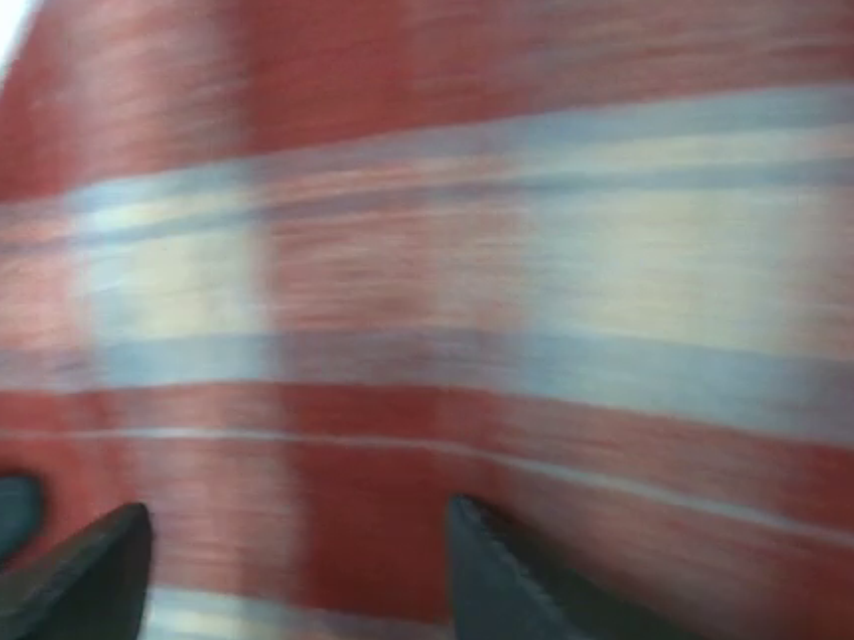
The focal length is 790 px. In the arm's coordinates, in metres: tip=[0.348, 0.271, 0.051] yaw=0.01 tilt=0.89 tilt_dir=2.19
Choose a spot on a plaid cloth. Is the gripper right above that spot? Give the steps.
Plaid cloth: at (328, 231)
Spot straight below the gripper: (322, 506)
Offset right in the picture ≈ 0.005 m
Offset up in the picture ≈ 0.053 m
Picture right, in the arm's axes = (cos(yaw), sin(yaw)) = (cos(0.01), sin(0.01)) = (1.000, 0.010)
Picture up, in the arm's axes = (-sin(yaw), cos(yaw)) = (-0.010, 1.000)
Move = offset right × picture right + offset up × picture up = 0.005 × (1.000, 0.010) + 0.053 × (-0.010, 1.000) = (0.004, 0.053) m
New position = tip + move = (0.348, 0.271) + (0.004, 0.053) = (0.352, 0.324) m
Length of the move = √(0.004² + 0.053²) = 0.053 m
Lined up (within 0.02 m)? 0.053 ≥ 0.02, so no
